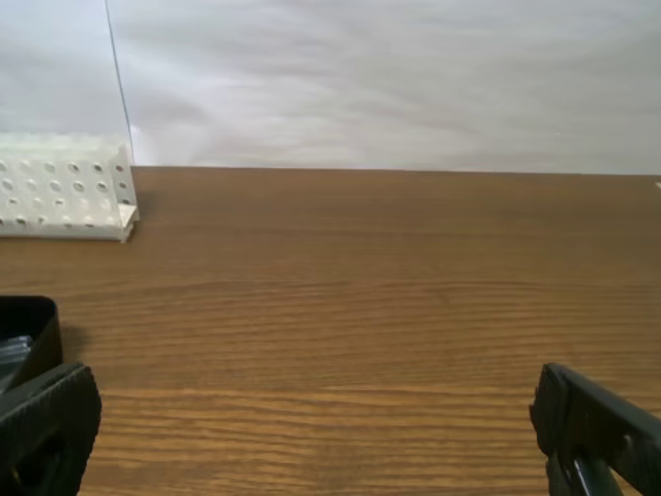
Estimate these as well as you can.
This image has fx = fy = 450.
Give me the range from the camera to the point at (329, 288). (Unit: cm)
~40.3 cm

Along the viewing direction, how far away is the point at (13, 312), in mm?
~305 mm

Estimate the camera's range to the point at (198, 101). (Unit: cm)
~56.7 cm

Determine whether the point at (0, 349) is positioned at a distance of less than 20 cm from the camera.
No

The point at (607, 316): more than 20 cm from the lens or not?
Yes

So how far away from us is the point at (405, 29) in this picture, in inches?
~21.1 in

